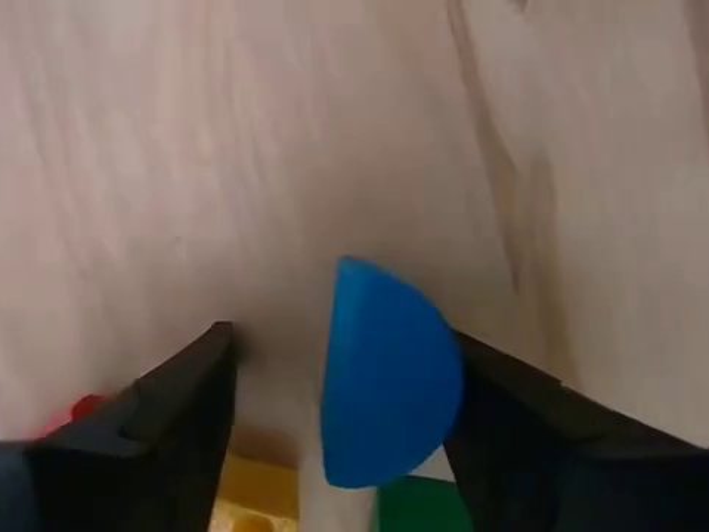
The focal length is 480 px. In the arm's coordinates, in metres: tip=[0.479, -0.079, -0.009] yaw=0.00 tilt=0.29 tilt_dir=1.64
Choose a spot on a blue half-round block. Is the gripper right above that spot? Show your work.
Blue half-round block: at (389, 376)
Where the gripper would land: (330, 354)
Error right in the image ≈ 0.008 m
Error up in the image ≈ 0.003 m
Image right, in the arm's axes = (cos(yaw), sin(yaw)) = (cos(0.00), sin(0.00)) = (1.000, 0.000)
Image up, in the arm's axes = (-sin(yaw), cos(yaw)) = (0.000, 1.000)
Move = error right * image right + error up * image up = 0.008 * (1.000, 0.000) + 0.003 * (0.000, 1.000) = (0.008, 0.003) m
Target = tip + move = (0.479, -0.079) + (0.008, 0.003) = (0.487, -0.076) m
Distance to move = sqrt(0.008^2 + 0.003^2) = 0.009 m
Lined up (within 0.02 m)? 0.009 < 0.02, so yes
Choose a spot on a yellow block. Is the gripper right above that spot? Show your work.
Yellow block: at (254, 495)
Where the gripper would land: (330, 354)
Error right in the image ≈ -0.016 m
Error up in the image ≈ -0.025 m
Image right, in the arm's axes = (cos(yaw), sin(yaw)) = (cos(0.00), sin(0.00)) = (1.000, 0.000)
Image up, in the arm's axes = (-sin(yaw), cos(yaw)) = (0.000, 1.000)
Move = error right * image right + error up * image up = -0.016 * (1.000, 0.000) + (-0.025) * (0.000, 1.000) = (-0.016, -0.025) m
Target = tip + move = (0.479, -0.079) + (-0.016, -0.025) = (0.463, -0.104) m
Distance to move = sqrt((-0.016)^2 + (-0.025)^2) = 0.030 m
Lined up (within 0.02 m)? 0.030 >= 0.02, so no
